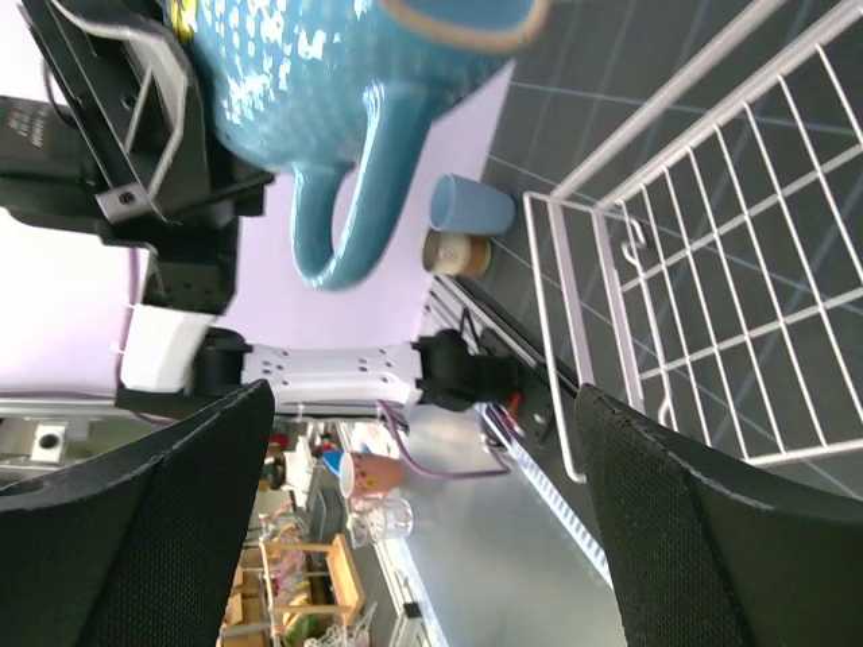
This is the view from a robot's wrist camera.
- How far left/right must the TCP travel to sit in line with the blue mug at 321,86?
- Left 2.3cm.
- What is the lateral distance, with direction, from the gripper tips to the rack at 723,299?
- Right 24.5cm.
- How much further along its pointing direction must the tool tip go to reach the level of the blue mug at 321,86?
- Roughly 3.6cm.
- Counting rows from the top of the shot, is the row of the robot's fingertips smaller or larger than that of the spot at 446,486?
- Smaller.
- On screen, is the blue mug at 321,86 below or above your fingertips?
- Above.
